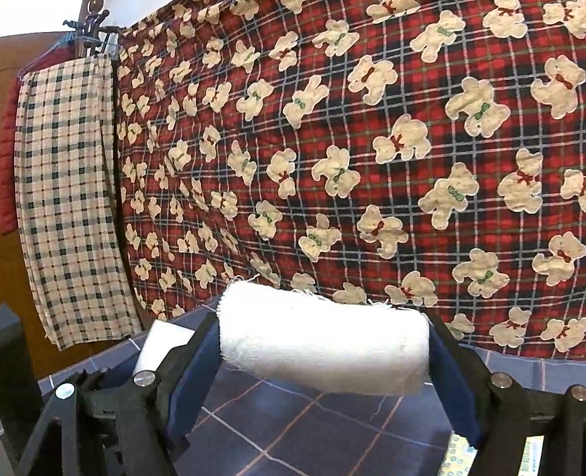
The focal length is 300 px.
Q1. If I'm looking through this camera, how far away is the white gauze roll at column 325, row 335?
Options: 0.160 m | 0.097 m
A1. 0.097 m

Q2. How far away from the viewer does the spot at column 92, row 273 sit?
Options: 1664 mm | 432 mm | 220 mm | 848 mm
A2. 848 mm

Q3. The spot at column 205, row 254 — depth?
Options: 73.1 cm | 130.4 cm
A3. 73.1 cm

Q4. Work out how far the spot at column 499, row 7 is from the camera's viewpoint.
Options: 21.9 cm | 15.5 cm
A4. 21.9 cm

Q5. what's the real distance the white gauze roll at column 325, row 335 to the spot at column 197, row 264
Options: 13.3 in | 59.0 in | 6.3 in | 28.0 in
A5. 28.0 in

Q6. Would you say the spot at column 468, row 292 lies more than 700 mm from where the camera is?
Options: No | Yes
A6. No

